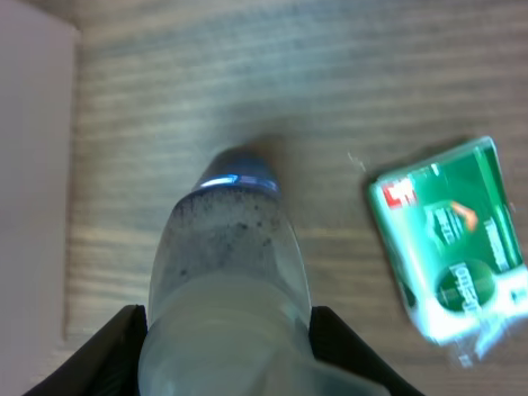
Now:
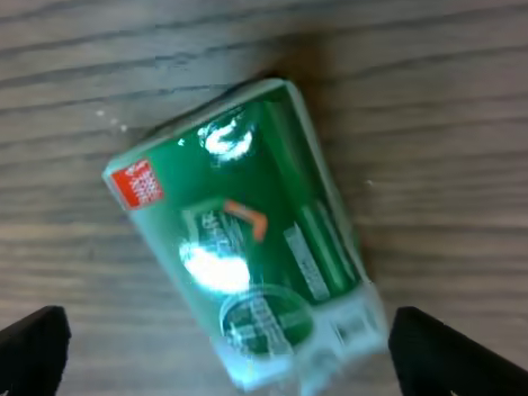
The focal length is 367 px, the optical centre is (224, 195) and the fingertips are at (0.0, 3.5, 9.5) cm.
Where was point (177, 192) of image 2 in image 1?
[424, 197]
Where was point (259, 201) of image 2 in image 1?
[472, 204]
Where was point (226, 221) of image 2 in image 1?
[451, 215]
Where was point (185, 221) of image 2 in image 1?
[426, 215]
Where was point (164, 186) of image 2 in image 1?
[417, 193]
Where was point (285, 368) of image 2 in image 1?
[472, 323]
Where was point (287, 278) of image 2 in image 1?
[483, 254]
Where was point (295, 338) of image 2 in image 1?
[483, 298]
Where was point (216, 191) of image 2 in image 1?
[448, 197]
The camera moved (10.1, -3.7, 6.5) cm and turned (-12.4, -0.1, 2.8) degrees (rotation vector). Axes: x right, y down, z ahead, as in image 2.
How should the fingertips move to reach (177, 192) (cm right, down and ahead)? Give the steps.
Same point in image 1: (424, 197)
Lens distortion: small
Without the rotation = (424, 197) rotated by (12.4, 0.1, -2.8) degrees = (428, 106)
Shift in x = 428 - 177 = 251 px
Pixels from centre = 428 - 224 = 204 px
Depth = (focal length · move right - pixels from centre · move ahead) / shift = (367 · 10.1 - 204 · 6.5) / 251 = (3706.7 - 1326) / 251 = 2380.7 / 251 = 9.5 cm
Right of the camera = (x - centre x) · depth / focal length = (177 - 224) · 9.5 / 367 = -1.2 cm
Down from the camera = (y - centre y) · depth / focal length = (192 - 195) · 9.5 / 367 = -0.1 cm
From the fingertips = (right, down, depth) - fingertips = (-1.2, -0.1, 9.5) - (0.0, 3.5, 9.5) = (-1.2, -3.6, 0.0) cm
Would the fingertips close on that exact spot? no
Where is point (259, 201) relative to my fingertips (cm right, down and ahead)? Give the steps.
Same point in image 1: (472, 204)
Lens distortion: small
Without the rotation = (472, 204) rotated by (12.4, 0.1, -2.8) degrees = (477, 111)
Shift in x = 477 - 259 = 218 px
Pixels from centre = 477 - 224 = 253 px
Depth = (focal length · move right - pixels from centre · move ahead) / shift = (367 · 10.1 - 253 · 6.5) / 218 = (3706.7 - 1644.5) / 218 = 2062.2 / 218 = 9.5 cm
Right of the camera = (x - centre x) · depth / focal length = (259 - 224) · 9.5 / 367 = 0.9 cm
Down from the camera = (y - centre y) · depth / focal length = (201 - 195) · 9.5 / 367 = 0.2 cm
From the fingertips = (right, down, depth) - fingertips = (0.9, 0.2, 9.5) - (0.0, 3.5, 9.5) = (0.9, -3.3, 0.0) cm
Would the fingertips close on that exact spot? no
